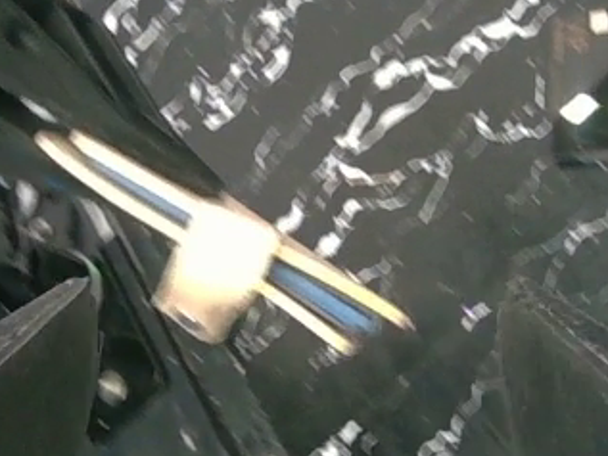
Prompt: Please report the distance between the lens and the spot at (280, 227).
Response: The depth is 0.519m.

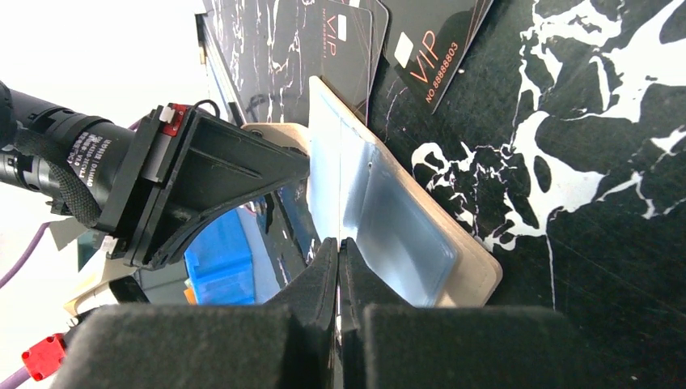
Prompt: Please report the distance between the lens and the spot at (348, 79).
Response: The depth is 0.184m.

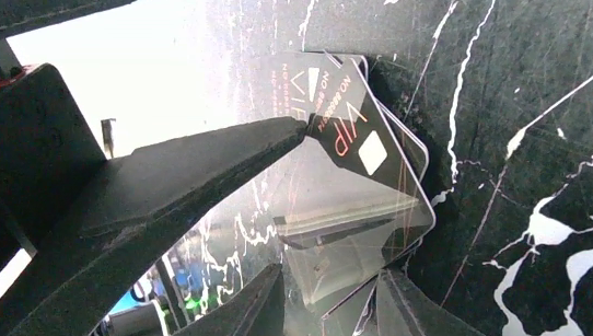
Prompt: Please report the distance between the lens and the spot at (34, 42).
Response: The depth is 0.592m.

